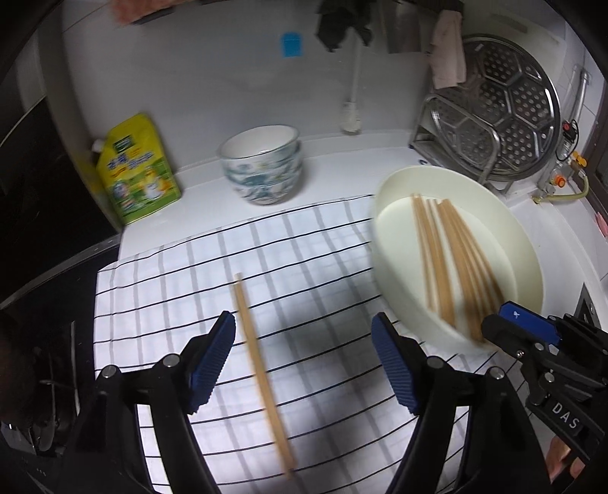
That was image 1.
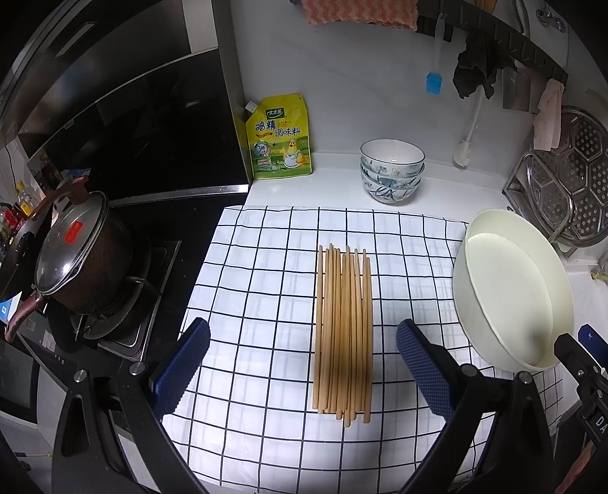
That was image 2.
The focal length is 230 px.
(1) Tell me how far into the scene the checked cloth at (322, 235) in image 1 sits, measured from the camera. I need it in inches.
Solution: 12.9 in
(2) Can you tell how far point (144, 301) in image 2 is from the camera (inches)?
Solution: 11.9 in
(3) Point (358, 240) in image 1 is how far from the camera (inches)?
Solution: 12.8 in
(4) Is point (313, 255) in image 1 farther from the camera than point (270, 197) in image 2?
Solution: No
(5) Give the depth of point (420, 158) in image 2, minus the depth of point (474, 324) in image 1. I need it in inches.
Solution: 5.0 in
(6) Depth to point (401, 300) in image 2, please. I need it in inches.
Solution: 12.3 in
